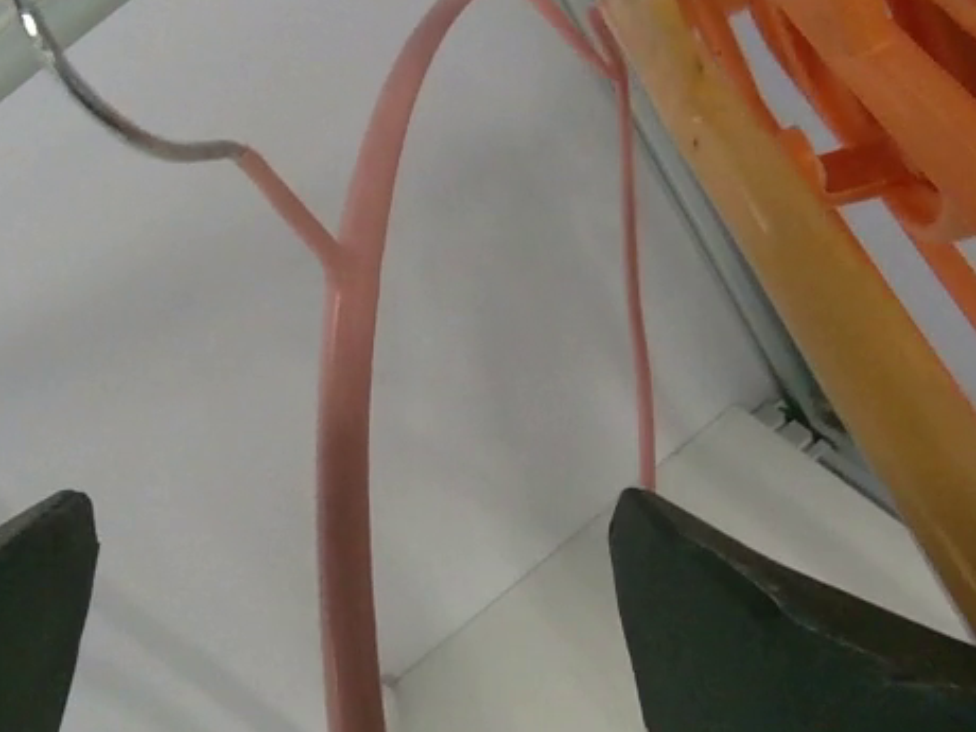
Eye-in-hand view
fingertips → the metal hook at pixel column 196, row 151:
402 mm
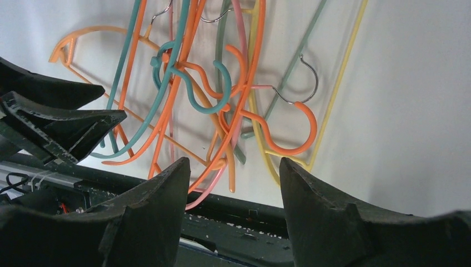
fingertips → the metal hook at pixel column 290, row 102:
164 mm
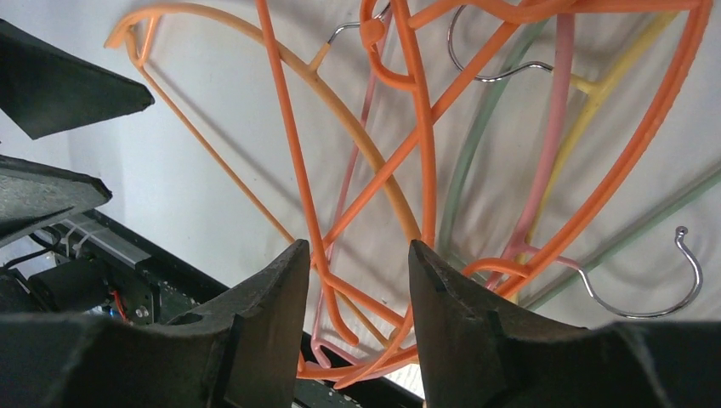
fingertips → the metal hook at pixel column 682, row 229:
162 mm
